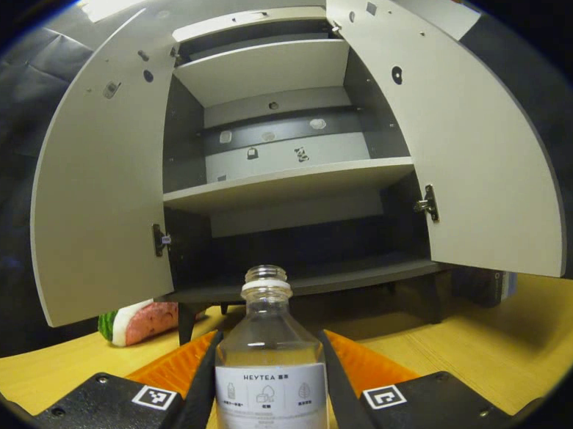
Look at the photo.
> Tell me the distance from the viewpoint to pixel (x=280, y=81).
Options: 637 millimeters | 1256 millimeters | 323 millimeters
637 millimeters
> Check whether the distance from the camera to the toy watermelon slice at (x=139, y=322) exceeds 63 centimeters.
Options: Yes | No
No
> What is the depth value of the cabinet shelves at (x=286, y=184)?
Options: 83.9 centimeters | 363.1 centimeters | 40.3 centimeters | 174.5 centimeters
40.3 centimeters
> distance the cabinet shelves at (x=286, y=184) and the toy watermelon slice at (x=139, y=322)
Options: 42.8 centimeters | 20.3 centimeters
42.8 centimeters
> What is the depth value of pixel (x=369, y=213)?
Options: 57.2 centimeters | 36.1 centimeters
57.2 centimeters
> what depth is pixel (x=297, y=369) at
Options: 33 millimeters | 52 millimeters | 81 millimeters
81 millimeters
